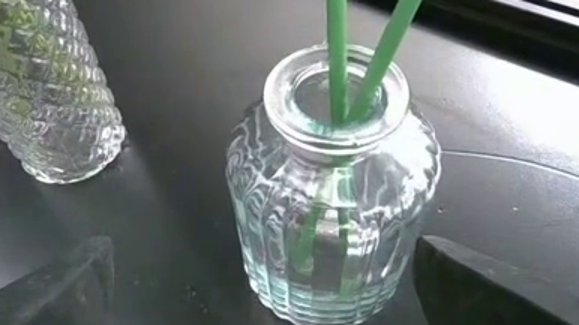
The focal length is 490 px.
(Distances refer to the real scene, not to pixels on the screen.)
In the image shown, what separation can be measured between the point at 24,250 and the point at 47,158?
1.72 inches

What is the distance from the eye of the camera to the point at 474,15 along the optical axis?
0.288 m

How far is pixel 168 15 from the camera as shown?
1.014 feet

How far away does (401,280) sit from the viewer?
0.200 m

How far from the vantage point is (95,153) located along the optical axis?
0.740ft

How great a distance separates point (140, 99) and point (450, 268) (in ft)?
0.690

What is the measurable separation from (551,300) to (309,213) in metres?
0.065

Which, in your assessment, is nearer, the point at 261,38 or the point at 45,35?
the point at 45,35

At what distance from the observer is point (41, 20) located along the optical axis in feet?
0.562

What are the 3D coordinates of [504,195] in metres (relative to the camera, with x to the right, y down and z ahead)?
(0.092, 0.015, 0.224)

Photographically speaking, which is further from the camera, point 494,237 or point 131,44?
point 131,44

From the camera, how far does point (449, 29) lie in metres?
0.292

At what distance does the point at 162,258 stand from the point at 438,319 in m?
0.136

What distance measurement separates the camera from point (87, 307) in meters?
0.084

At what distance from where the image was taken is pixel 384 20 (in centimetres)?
29.9

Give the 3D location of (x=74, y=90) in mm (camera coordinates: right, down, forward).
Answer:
(-92, -31, 198)

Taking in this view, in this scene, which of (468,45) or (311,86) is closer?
(311,86)
